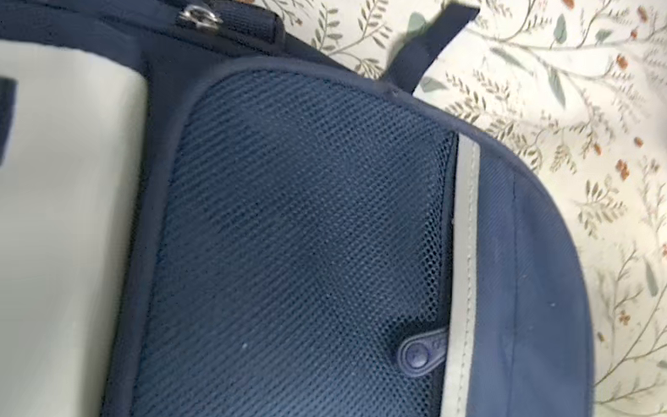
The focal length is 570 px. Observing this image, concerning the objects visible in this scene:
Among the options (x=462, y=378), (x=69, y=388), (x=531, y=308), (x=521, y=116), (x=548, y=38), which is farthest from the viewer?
(x=548, y=38)

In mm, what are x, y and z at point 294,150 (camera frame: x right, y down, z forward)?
(-10, -17, 201)

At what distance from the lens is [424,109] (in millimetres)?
227

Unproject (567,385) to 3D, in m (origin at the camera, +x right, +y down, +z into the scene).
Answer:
(0.101, 0.072, 0.227)

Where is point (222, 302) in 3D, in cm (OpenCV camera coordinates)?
(-3.1, 2.7, 18.4)

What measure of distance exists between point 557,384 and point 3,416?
18.5 cm

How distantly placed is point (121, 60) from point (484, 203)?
0.132 m

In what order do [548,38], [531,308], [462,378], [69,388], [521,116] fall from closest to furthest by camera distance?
[69,388], [462,378], [531,308], [521,116], [548,38]

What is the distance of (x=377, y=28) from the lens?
399 millimetres

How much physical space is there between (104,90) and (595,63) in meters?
0.414

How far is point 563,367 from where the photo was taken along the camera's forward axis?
22.6cm

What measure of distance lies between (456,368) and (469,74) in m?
0.270

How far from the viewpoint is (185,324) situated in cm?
18.0

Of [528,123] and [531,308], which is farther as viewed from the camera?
[528,123]

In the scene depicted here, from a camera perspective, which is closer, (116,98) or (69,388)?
(69,388)

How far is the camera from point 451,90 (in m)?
0.408

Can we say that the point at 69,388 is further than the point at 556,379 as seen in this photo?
No

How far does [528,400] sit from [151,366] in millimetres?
136

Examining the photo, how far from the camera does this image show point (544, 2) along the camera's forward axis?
473mm

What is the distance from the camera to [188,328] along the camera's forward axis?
0.589 feet

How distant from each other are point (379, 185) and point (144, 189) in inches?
2.91

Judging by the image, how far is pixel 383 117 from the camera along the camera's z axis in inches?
8.55

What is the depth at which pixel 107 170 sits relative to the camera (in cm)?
19.7
